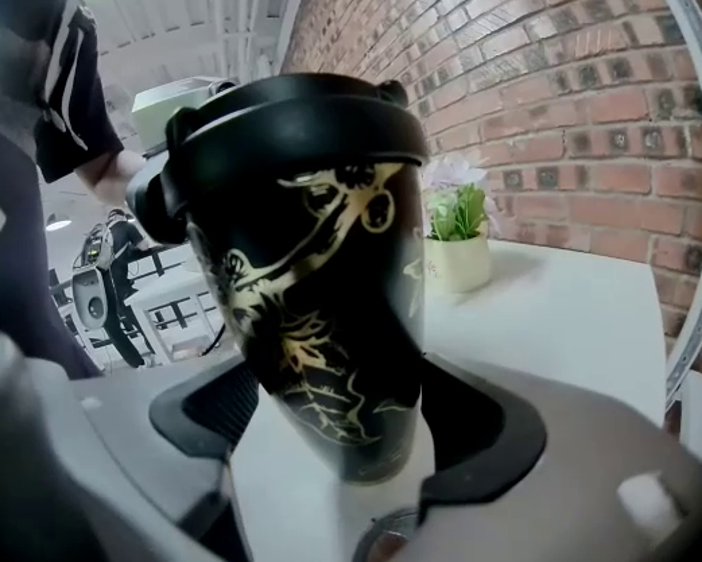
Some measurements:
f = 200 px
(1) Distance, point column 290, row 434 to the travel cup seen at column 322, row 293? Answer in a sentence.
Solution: Point column 290, row 434 and the travel cup seen at column 322, row 293 are 6.5 in apart.
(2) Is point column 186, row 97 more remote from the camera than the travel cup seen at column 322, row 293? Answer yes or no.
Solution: Yes.
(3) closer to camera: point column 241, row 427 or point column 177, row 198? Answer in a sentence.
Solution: Comparing how far point column 241, row 427 and point column 177, row 198 are from the camera, the nearer is point column 177, row 198.
